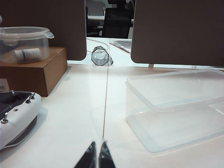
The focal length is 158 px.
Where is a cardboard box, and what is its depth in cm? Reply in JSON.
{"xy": [33, 73], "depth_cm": 46.4}
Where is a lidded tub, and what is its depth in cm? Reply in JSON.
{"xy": [25, 43], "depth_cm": 44.7}
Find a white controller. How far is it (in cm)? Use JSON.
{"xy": [16, 117], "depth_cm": 29.1}
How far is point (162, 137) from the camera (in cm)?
34.5
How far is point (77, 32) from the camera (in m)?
0.676
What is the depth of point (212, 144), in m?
0.334
